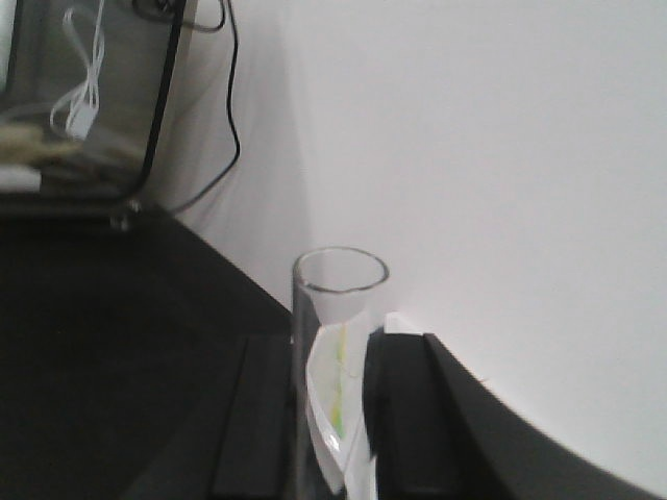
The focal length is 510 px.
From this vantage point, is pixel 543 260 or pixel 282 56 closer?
pixel 543 260

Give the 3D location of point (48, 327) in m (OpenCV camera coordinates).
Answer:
(-0.355, 0.115, 0.641)

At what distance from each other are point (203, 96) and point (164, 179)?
0.22 metres

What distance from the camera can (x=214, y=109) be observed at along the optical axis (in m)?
1.05

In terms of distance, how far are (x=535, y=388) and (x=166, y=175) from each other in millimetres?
890

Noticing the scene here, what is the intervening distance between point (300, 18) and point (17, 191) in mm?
551

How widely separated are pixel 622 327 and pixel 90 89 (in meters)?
0.87

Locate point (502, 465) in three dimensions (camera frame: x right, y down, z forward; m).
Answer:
(0.022, 0.030, 0.068)

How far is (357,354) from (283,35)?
0.91m

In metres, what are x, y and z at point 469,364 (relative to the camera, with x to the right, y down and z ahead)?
(0.176, 0.170, 0.677)

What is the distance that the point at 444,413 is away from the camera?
0.09m

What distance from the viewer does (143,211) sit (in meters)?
0.99

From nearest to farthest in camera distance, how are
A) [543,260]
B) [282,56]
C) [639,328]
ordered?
[639,328] → [543,260] → [282,56]

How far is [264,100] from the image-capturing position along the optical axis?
3.139 ft

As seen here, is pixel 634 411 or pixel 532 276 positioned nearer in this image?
pixel 634 411

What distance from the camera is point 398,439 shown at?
8.3 cm

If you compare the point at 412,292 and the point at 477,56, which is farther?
the point at 412,292

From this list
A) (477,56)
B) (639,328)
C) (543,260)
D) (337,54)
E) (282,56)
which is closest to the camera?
(639,328)

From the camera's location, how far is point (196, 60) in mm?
1092

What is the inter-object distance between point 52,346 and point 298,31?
0.62 m

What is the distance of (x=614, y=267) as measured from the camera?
0.57 meters

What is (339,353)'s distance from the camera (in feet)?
0.34

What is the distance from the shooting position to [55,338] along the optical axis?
0.63 meters
